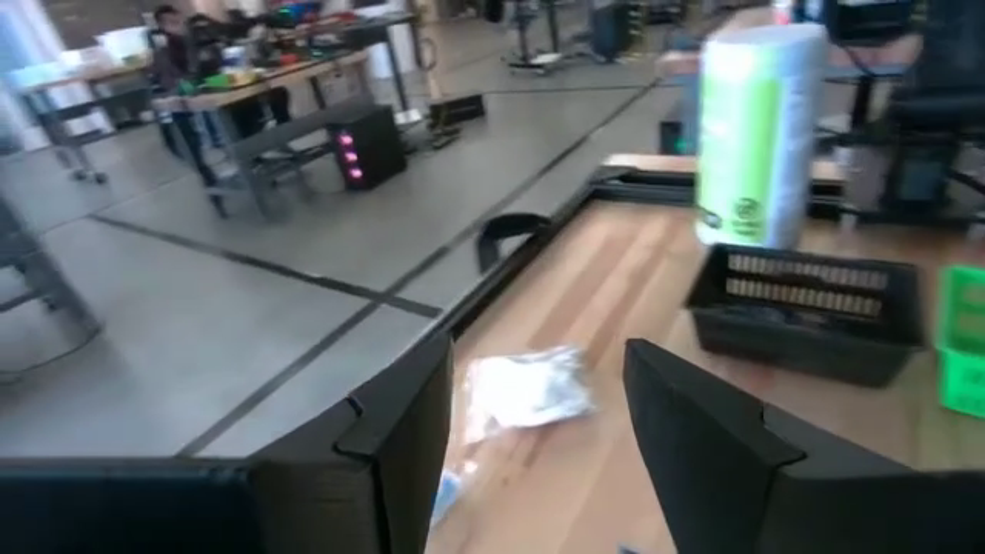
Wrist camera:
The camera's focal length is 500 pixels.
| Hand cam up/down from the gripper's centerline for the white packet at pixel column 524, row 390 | Down |
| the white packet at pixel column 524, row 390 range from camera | 40.5 cm |
